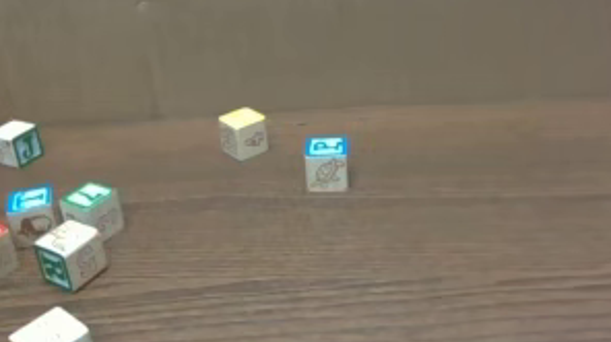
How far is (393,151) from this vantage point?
54.5 centimetres

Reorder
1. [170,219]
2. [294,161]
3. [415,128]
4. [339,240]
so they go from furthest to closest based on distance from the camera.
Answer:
[415,128] → [294,161] → [170,219] → [339,240]

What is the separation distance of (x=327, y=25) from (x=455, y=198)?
0.209 m

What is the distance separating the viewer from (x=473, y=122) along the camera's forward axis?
581mm

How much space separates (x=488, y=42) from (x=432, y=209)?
206 millimetres

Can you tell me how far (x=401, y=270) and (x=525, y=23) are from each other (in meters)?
0.293

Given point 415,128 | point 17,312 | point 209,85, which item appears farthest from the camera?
point 209,85

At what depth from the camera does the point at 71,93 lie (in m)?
0.636

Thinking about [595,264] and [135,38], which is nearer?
[595,264]

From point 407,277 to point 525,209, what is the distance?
0.355 feet

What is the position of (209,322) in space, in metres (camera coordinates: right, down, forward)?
(-0.055, 0.086, 0.376)

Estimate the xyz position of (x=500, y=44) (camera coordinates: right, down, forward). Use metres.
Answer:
(0.168, -0.111, 0.601)

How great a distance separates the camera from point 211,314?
38.1 centimetres

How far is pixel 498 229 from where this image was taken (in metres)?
0.439

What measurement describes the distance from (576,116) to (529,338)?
0.935ft

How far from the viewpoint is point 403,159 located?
532 mm

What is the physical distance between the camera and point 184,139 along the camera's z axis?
0.592 m

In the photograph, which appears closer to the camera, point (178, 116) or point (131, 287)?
point (131, 287)

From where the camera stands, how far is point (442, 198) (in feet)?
1.561

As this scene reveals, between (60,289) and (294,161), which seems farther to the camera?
(294,161)

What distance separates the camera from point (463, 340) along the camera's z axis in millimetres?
354

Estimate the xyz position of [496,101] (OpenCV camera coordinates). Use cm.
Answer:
(16.9, -6.2, 61.8)

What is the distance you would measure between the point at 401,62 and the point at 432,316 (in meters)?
0.298
